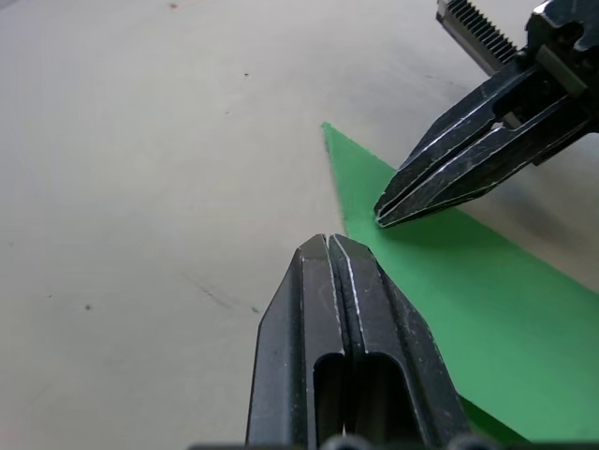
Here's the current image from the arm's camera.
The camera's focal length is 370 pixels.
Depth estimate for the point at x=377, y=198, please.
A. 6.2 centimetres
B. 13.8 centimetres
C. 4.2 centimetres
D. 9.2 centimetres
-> B.
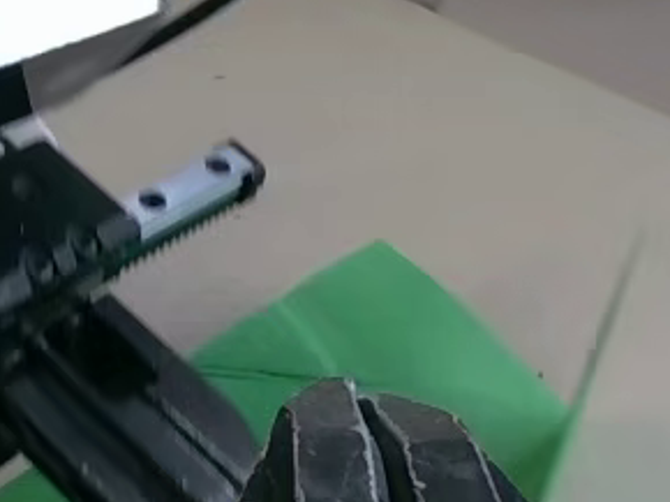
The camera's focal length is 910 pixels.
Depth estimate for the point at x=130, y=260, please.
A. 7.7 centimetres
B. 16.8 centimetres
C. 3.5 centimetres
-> B.
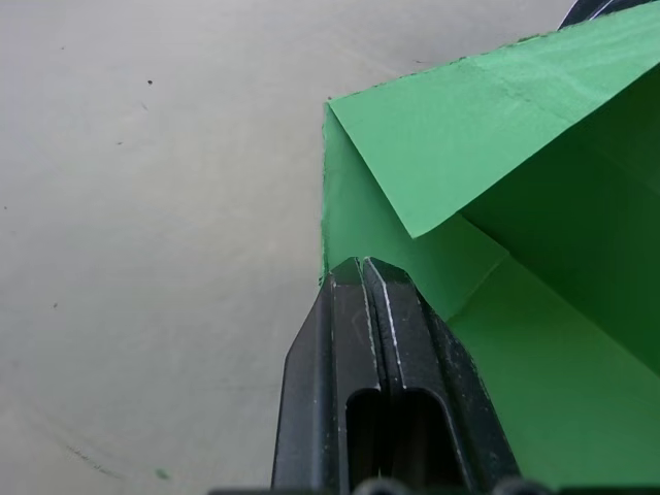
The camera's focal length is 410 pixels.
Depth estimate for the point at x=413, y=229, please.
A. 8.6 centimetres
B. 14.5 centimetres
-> A.
